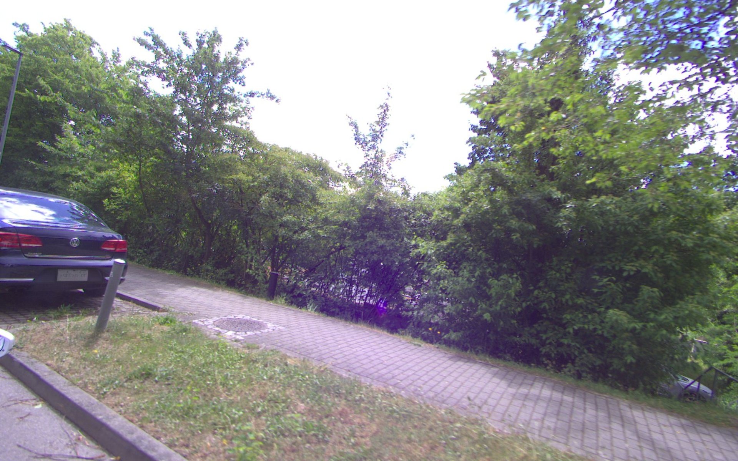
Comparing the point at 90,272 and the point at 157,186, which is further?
the point at 157,186

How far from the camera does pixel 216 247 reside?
11677 mm

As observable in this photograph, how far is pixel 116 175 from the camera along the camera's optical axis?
39.2ft

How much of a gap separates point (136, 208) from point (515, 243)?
41.1 feet

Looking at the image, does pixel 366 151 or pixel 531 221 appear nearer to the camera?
pixel 531 221

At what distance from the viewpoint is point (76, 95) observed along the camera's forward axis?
16.1 metres

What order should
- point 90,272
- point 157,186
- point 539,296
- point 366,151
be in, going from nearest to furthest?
point 90,272
point 539,296
point 366,151
point 157,186

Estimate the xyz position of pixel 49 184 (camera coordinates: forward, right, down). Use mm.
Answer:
(15114, -12790, -2170)

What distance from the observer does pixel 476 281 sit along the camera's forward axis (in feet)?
19.8

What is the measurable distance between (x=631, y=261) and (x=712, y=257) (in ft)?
3.28

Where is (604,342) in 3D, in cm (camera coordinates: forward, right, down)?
(565, 348, 146)

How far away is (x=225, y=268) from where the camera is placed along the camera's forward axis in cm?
1257

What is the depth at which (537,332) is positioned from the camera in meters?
6.13

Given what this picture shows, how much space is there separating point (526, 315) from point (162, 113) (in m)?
9.20

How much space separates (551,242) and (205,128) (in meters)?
9.07

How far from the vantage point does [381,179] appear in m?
9.40

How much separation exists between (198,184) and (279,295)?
3.36 meters

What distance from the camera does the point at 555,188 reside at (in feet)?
19.9

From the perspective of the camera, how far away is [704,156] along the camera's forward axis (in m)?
3.49

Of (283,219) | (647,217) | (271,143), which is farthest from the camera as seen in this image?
(271,143)

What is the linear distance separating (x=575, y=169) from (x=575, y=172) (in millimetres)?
242

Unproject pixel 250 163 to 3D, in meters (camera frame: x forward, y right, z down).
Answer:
(10.12, -3.21, -1.99)

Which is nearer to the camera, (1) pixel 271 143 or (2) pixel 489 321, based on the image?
(2) pixel 489 321
